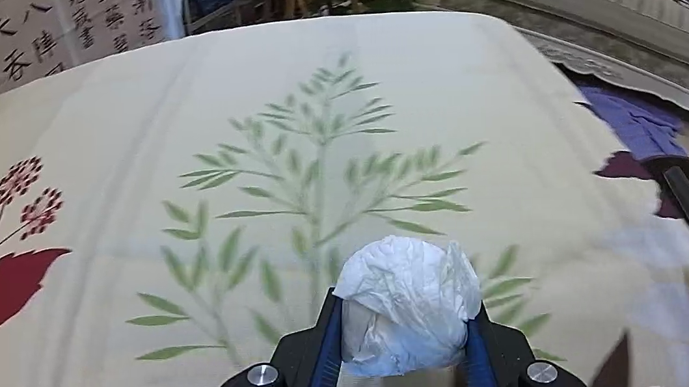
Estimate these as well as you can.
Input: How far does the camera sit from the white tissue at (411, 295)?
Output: 9.7 centimeters
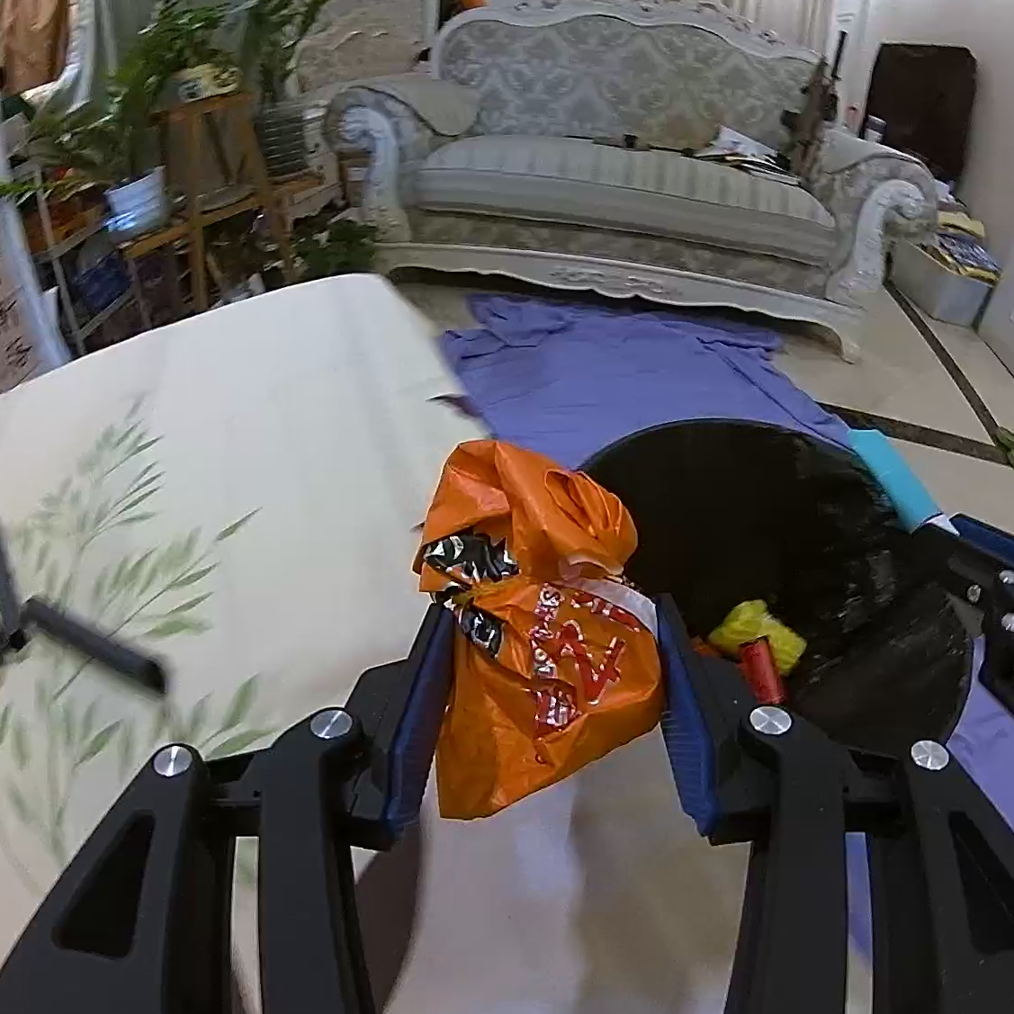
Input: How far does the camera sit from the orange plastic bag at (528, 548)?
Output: 10.4 centimeters
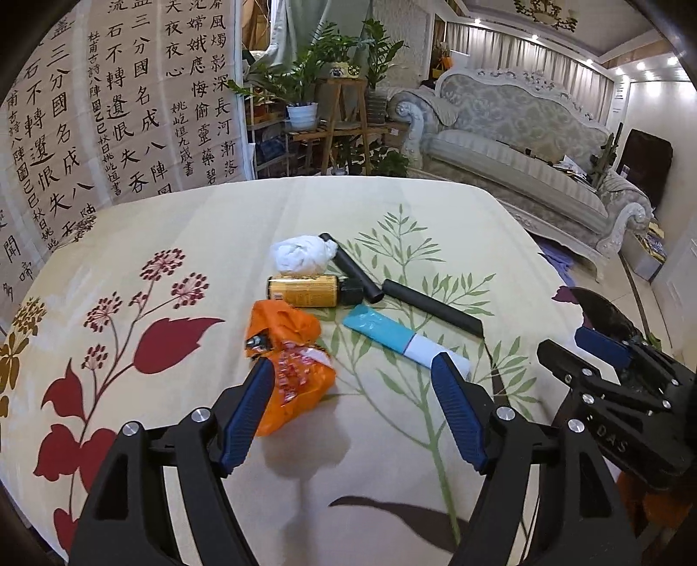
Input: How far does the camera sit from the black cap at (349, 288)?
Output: 19.5 centimeters
